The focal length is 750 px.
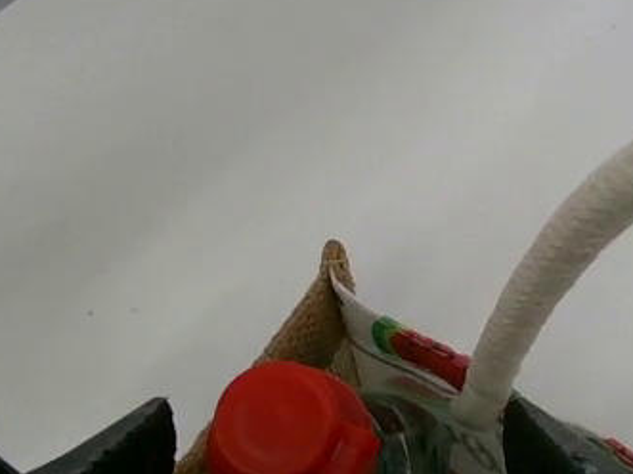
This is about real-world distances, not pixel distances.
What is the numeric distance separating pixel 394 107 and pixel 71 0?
254mm

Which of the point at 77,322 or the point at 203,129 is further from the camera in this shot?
the point at 203,129

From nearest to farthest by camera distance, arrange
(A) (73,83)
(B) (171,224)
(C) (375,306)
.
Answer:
(C) (375,306), (B) (171,224), (A) (73,83)

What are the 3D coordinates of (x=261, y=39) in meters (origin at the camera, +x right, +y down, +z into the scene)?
(-0.034, -0.123, 0.486)

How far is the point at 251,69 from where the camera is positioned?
0.472 m

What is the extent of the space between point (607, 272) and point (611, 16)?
177mm

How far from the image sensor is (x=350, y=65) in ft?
1.507

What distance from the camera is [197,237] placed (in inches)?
15.98

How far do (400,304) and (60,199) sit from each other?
0.209 metres

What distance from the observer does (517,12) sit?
46.1 centimetres

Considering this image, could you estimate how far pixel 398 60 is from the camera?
455 mm

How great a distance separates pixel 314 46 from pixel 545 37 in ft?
0.454

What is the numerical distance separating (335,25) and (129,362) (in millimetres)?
246

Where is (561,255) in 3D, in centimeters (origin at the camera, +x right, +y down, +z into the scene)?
(4.1, 0.3, 12.5)

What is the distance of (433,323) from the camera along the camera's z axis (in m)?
0.353

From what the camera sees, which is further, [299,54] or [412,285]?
[299,54]

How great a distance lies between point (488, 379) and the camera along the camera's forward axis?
164mm

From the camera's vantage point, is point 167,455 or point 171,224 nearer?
point 167,455

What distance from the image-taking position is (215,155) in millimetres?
437

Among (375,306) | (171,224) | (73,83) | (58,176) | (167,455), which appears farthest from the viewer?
(73,83)

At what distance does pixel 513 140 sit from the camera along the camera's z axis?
0.406 meters

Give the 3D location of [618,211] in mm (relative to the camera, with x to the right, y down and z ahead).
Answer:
(46, -4, 113)

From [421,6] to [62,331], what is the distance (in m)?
0.288
